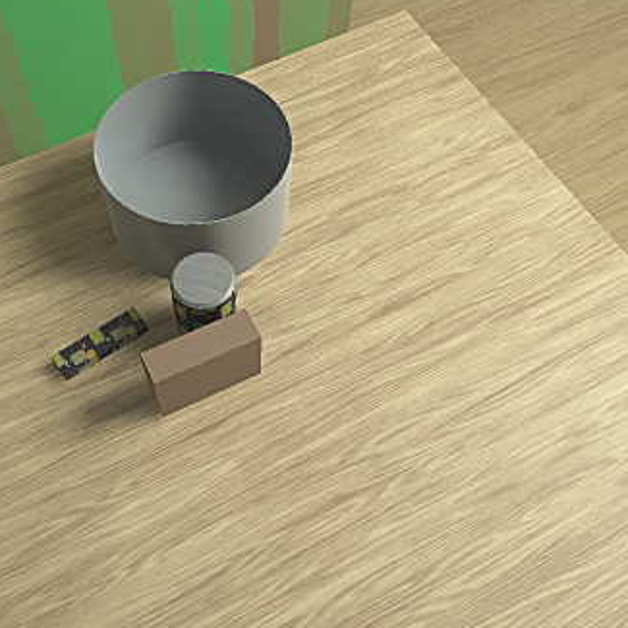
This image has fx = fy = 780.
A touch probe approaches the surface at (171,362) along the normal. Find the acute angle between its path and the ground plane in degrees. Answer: 89
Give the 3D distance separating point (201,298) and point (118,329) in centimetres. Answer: 14.2
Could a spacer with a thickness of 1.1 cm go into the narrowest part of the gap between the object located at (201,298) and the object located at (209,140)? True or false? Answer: true
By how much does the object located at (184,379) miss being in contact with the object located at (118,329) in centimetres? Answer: 6.6
